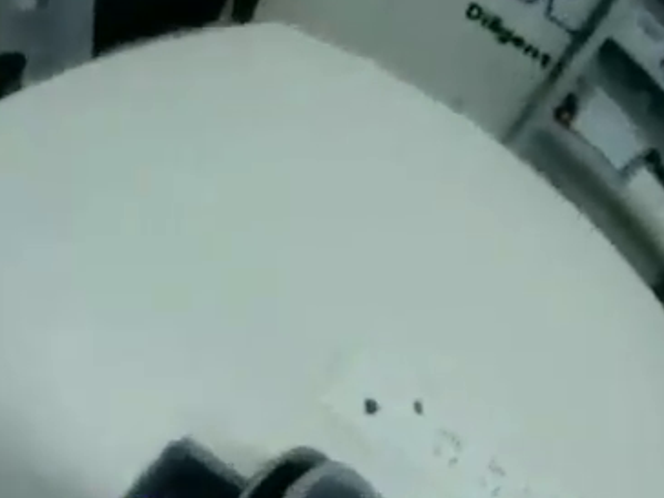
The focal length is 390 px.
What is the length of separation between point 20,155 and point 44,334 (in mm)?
191

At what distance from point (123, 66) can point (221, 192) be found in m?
0.281

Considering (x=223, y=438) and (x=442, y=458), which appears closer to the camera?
(x=223, y=438)

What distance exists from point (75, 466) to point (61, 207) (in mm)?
184

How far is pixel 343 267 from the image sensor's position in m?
0.283

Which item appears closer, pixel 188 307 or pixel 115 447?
pixel 115 447

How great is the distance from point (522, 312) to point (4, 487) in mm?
413

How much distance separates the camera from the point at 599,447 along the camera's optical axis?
0.880ft

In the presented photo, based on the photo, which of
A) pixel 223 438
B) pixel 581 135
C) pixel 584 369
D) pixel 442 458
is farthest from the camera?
pixel 581 135

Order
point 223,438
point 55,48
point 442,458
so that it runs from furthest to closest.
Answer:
point 55,48, point 442,458, point 223,438

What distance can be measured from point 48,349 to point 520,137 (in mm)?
2480

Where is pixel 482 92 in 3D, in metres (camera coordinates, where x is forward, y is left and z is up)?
(2.106, -0.912, 0.985)

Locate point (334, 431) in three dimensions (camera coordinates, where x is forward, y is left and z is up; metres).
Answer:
(0.195, -0.003, -0.099)

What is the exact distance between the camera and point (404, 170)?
422 millimetres

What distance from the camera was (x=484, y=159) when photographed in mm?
559

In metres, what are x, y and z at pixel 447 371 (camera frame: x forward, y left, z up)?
(0.254, -0.083, -0.082)

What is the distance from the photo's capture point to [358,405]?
0.211m

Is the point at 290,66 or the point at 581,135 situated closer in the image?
the point at 290,66

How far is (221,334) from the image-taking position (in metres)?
0.211

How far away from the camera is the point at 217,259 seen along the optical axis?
24.7 cm

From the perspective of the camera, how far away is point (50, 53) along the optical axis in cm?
141.5

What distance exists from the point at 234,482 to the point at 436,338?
17.5 cm

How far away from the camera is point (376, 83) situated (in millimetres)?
610
